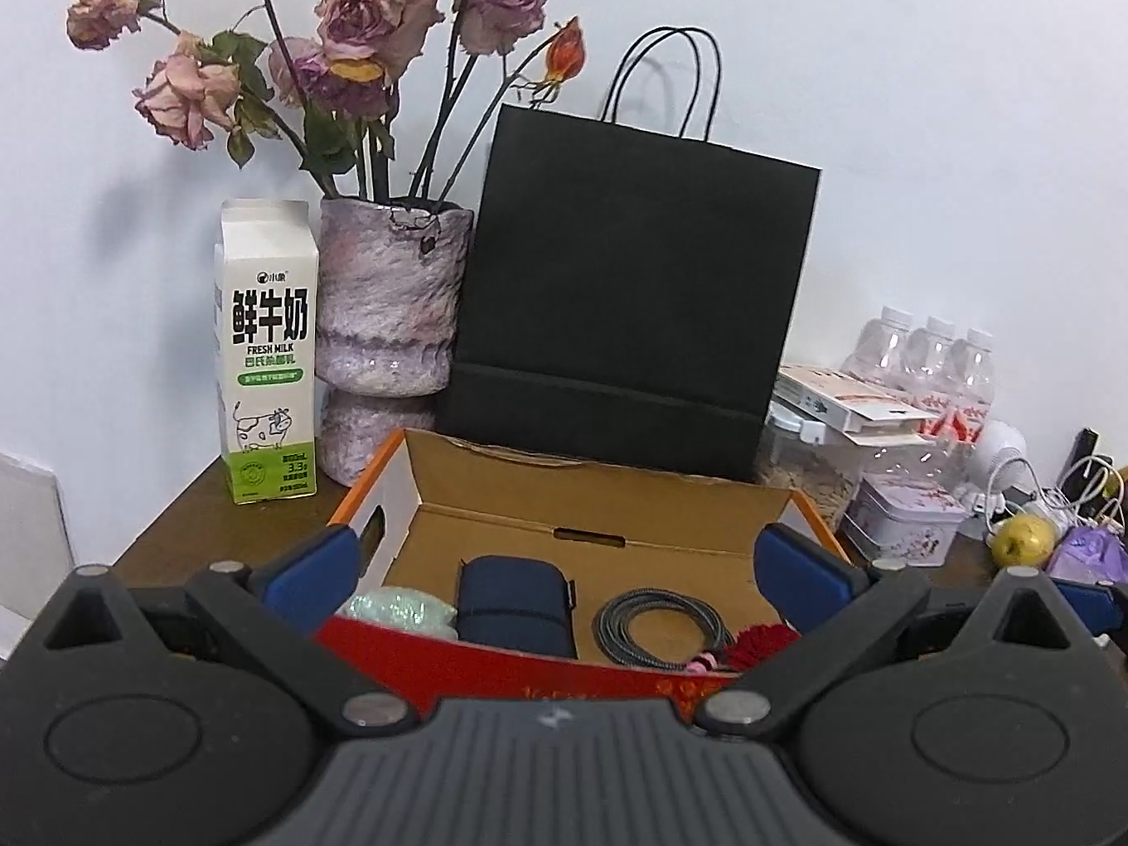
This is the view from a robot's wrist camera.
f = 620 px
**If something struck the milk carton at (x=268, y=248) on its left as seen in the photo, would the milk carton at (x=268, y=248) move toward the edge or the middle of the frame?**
the middle

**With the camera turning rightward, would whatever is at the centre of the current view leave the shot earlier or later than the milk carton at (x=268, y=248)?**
later

